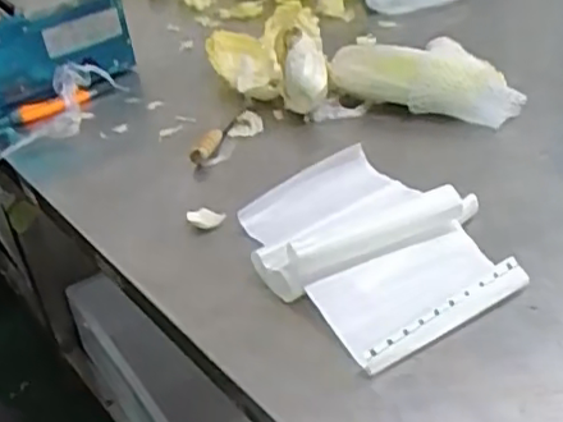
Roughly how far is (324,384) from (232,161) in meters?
0.520

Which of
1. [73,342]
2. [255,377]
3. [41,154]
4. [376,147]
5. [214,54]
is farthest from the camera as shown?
[73,342]

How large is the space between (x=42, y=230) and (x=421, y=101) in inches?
34.37

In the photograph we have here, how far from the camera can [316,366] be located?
2.538ft

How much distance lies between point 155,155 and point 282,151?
0.222 meters

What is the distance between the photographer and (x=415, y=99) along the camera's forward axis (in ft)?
3.817

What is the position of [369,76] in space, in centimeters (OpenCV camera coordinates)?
(14.5, -22.3, 123.9)

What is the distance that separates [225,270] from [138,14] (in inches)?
50.28

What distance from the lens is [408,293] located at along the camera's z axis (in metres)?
0.795

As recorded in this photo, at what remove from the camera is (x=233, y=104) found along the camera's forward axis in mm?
1329

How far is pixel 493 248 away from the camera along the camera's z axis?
0.912m

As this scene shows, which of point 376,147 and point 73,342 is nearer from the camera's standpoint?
point 376,147

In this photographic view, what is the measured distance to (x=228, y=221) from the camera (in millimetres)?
1003

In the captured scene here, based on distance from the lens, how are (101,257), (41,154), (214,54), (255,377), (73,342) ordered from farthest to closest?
1. (73,342)
2. (214,54)
3. (41,154)
4. (101,257)
5. (255,377)

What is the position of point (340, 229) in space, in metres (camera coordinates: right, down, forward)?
(0.068, 0.021, 0.861)

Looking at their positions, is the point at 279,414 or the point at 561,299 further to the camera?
the point at 561,299

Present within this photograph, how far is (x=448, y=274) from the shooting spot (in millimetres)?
807

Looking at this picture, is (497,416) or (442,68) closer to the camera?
(497,416)

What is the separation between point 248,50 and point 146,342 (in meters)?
0.625

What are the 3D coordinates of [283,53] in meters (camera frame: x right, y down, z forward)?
(0.003, -0.285, 1.352)

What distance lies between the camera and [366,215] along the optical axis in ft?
2.873

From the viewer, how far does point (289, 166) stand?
3.567 feet

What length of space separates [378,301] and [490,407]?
6.48 inches
